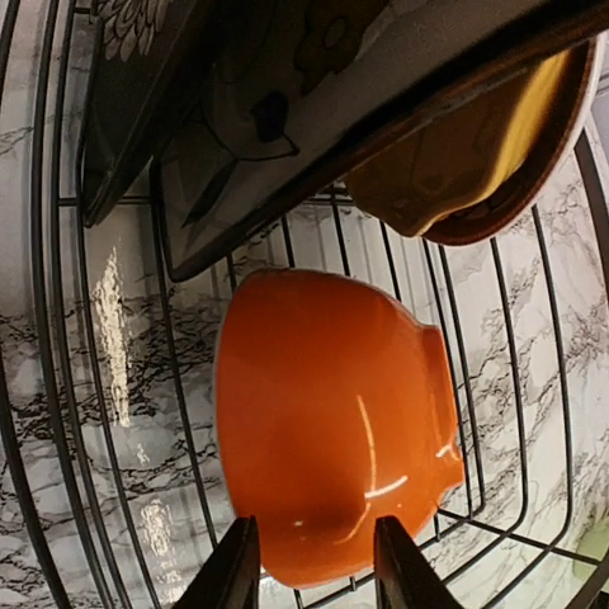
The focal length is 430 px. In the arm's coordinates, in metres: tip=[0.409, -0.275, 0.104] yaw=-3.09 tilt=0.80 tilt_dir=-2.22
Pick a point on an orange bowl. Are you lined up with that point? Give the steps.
Orange bowl: at (330, 420)
Spot straight below the gripper: (299, 527)
Offset right in the image ≈ 0.006 m
Offset up in the image ≈ 0.029 m
Image right, in the arm's axes = (cos(yaw), sin(yaw)) = (cos(-3.09), sin(-3.09)) = (-0.999, -0.052)
Image up, in the arm's axes = (-sin(yaw), cos(yaw)) = (0.052, -0.999)
Move = offset right × image right + offset up × image up = 0.006 × (-0.999, -0.052) + 0.029 × (0.052, -0.999) = (-0.004, -0.029) m
Target = tip + move = (0.409, -0.275) + (-0.004, -0.029) = (0.405, -0.304) m
Length of the move = √((-0.004)² + (-0.029)²) = 0.029 m
Lined up (within 0.02 m)? 0.029 ≥ 0.02, so no
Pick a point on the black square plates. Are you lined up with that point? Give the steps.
Black square plates: at (217, 114)
Spot straight below the gripper: (299, 527)
Offset right in the image ≈ -0.019 m
Offset up in the image ≈ 0.118 m
Image right, in the arm's axes = (cos(yaw), sin(yaw)) = (cos(-3.09), sin(-3.09)) = (-0.999, -0.052)
Image up, in the arm's axes = (-sin(yaw), cos(yaw)) = (0.052, -0.999)
Move = offset right × image right + offset up × image up = -0.019 × (-0.999, -0.052) + 0.118 × (0.052, -0.999) = (0.025, -0.117) m
Target = tip + move = (0.409, -0.275) + (0.025, -0.117) = (0.434, -0.392) m
Length of the move = √(0.025² + (-0.117)²) = 0.120 m
Lined up (within 0.02 m)? 0.120 ≥ 0.02, so no
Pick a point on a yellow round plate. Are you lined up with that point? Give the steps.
Yellow round plate: at (495, 152)
Spot straight below the gripper: (299, 527)
Offset right in the image ≈ 0.037 m
Offset up in the image ≈ 0.094 m
Image right, in the arm's axes = (cos(yaw), sin(yaw)) = (cos(-3.09), sin(-3.09)) = (-0.999, -0.052)
Image up, in the arm's axes = (-sin(yaw), cos(yaw)) = (0.052, -0.999)
Move = offset right × image right + offset up × image up = 0.037 × (-0.999, -0.052) + 0.094 × (0.052, -0.999) = (-0.032, -0.096) m
Target = tip + move = (0.409, -0.275) + (-0.032, -0.096) = (0.377, -0.371) m
Length of the move = √((-0.032)² + (-0.096)²) = 0.101 m
Lined up (within 0.02 m)? 0.101 ≥ 0.02, so no
